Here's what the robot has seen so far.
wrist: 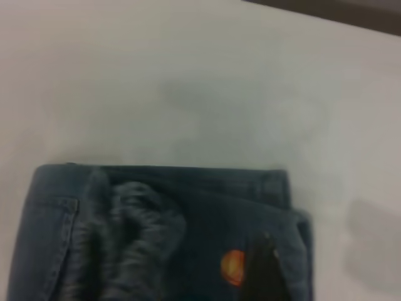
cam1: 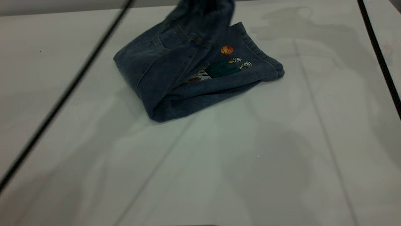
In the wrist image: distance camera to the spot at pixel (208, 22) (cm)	35.8
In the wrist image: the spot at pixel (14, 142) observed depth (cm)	43.7
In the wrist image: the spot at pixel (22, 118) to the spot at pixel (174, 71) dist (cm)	19.6
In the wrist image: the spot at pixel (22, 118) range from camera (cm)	43.9
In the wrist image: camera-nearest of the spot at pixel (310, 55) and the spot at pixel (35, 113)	spot at pixel (310, 55)
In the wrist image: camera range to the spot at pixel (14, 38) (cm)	47.0
